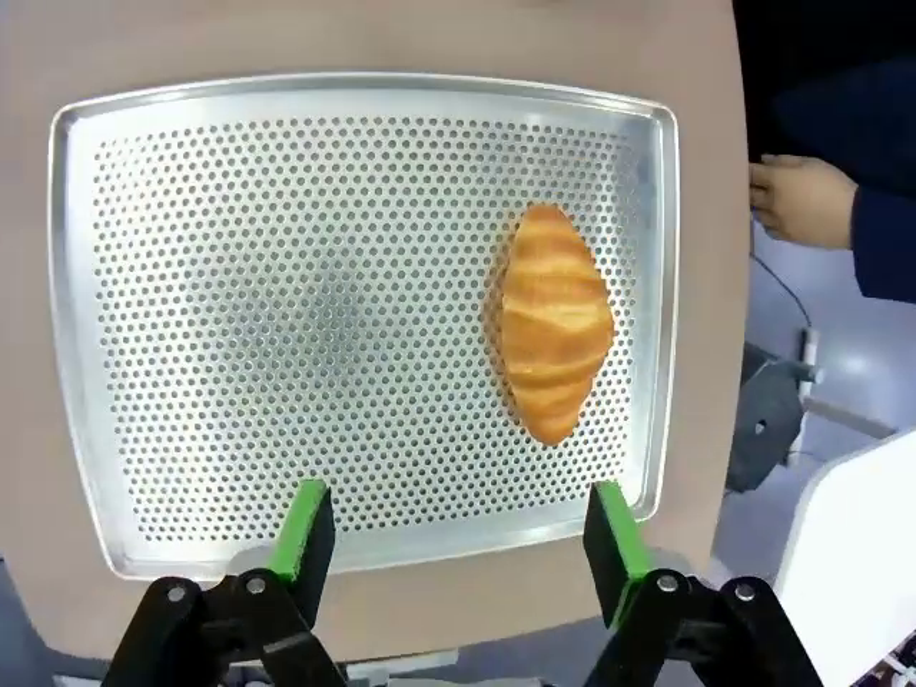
If a short strip of tape had to go all the way around its width, which is it more likely to reach around, the tray near (x=278, y=246) or the golden croissant? Return JSON. -> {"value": "the golden croissant"}
To push the tray near (x=278, y=246) off the nearer of the photo's left and right edges, which side of it do I poke, right or left? Return JSON. -> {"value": "right"}
Suppose the robot's fingers can barely span the golden croissant. Would they span the tray near (x=278, y=246)? Return JSON. -> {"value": "no"}
